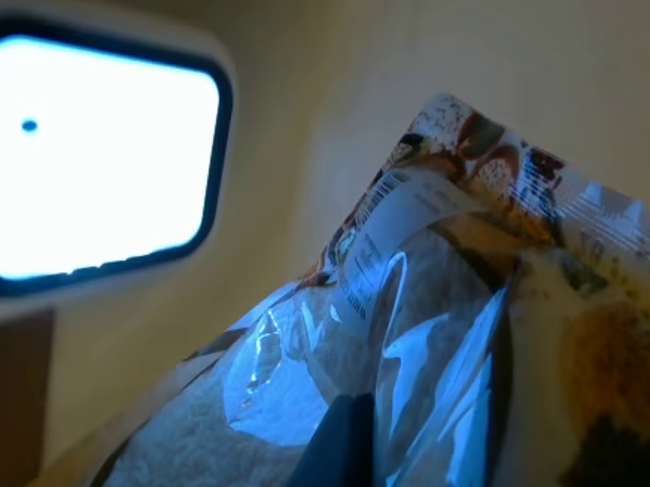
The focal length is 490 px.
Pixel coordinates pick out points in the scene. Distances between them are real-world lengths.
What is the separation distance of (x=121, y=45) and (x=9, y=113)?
37mm

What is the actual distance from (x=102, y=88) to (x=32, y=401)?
20.6cm

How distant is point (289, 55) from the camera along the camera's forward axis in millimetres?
217

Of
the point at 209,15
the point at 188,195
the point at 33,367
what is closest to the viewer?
the point at 188,195

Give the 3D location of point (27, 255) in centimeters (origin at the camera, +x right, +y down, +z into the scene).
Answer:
(-8.2, 0.3, 14.2)

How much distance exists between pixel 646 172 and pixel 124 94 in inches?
7.86

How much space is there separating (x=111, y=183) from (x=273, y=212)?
0.283 feet

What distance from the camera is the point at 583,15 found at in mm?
185

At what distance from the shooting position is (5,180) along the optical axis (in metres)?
0.131

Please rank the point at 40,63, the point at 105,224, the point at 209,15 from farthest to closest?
the point at 209,15, the point at 105,224, the point at 40,63

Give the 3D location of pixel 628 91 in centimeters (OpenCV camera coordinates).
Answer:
(12.5, -6.3, 18.6)

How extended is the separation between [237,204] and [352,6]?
103 mm

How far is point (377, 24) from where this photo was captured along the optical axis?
205 millimetres

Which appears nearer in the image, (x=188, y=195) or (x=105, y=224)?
(x=105, y=224)

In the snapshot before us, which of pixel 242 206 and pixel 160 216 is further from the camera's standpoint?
pixel 242 206

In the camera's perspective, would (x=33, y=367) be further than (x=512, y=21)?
Yes

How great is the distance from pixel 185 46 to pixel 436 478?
0.502 feet

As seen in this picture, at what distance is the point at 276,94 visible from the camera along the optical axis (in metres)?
0.222

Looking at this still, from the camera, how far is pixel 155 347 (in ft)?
0.869

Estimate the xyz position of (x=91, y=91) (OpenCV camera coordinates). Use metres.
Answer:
(-0.065, -0.043, 0.143)

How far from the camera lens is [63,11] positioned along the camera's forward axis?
5.17 inches

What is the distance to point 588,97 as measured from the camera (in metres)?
0.191

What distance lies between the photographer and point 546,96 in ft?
0.638
